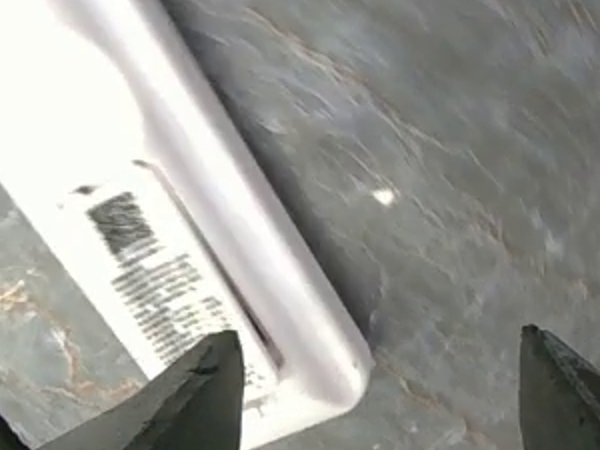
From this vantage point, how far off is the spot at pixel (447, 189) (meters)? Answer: About 0.194 meters
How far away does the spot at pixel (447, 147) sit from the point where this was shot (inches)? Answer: About 7.5 inches
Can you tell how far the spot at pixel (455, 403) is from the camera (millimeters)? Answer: About 220 millimeters
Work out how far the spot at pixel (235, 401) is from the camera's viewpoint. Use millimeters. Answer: About 140 millimeters
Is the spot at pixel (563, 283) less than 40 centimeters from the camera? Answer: Yes
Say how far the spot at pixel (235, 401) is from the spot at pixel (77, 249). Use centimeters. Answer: About 6.5 centimeters
